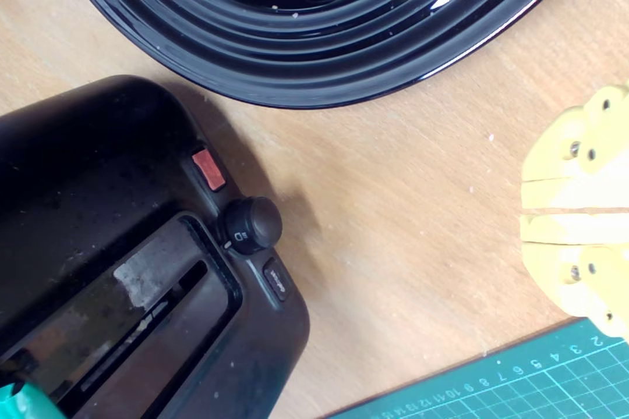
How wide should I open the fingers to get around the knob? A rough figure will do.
~4 centimetres

